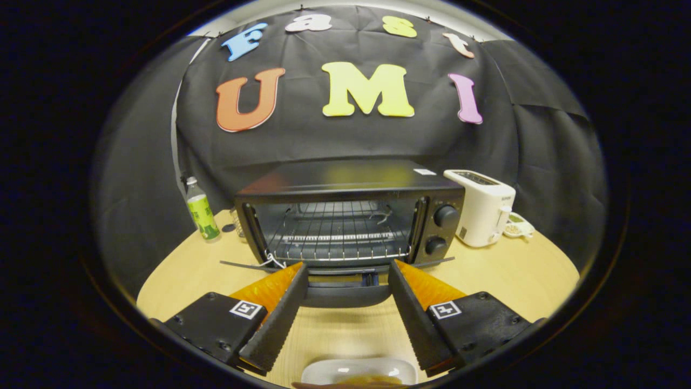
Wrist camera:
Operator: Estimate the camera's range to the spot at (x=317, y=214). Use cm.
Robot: That's 45 cm.
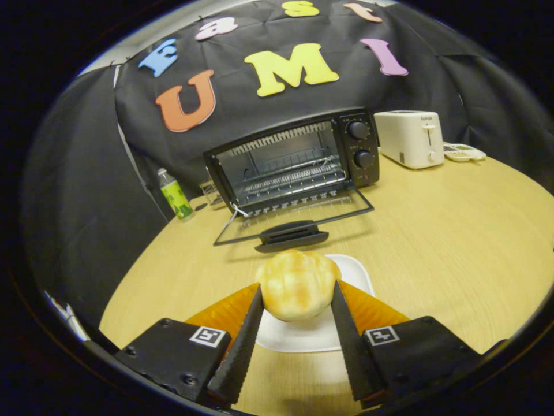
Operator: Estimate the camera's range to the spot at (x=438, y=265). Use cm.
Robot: That's 14 cm.
